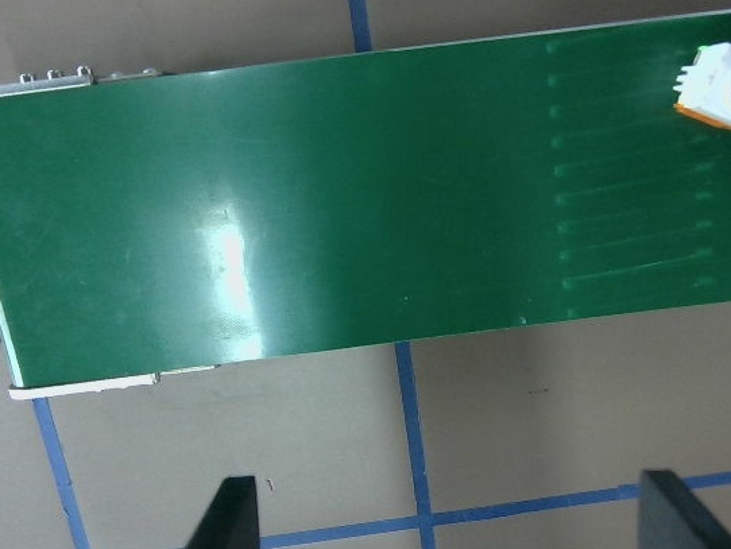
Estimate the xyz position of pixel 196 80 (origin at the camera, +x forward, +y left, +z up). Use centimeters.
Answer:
(30.8, 8.3, 9.5)

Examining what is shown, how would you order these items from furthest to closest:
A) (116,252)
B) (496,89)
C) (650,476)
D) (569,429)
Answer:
(569,429) → (116,252) → (496,89) → (650,476)

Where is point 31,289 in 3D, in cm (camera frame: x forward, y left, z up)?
(33.4, 17.4, -0.8)

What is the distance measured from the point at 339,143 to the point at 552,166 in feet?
0.363

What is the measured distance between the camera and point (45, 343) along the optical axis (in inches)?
13.39

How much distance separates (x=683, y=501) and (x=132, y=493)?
0.399 m

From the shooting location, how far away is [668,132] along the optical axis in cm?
31.3

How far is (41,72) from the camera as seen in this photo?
373 mm

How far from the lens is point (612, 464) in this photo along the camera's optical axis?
429mm

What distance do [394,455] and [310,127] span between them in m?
0.234

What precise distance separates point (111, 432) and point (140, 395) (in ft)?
0.112

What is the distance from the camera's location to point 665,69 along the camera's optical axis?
1.002 ft

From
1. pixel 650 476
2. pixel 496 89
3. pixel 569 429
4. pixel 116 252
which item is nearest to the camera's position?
pixel 650 476

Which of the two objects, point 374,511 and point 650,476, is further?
point 374,511

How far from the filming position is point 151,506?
442 millimetres

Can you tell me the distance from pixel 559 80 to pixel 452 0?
0.093 meters

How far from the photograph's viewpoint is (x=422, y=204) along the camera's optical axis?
0.322 metres

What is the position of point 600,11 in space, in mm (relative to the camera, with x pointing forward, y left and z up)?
(357, -139, 155)

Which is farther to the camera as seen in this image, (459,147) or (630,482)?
(630,482)

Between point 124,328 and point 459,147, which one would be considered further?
point 124,328

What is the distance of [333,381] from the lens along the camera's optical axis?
0.417 m

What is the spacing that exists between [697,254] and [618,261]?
0.044 meters

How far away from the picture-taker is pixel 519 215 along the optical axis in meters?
0.323
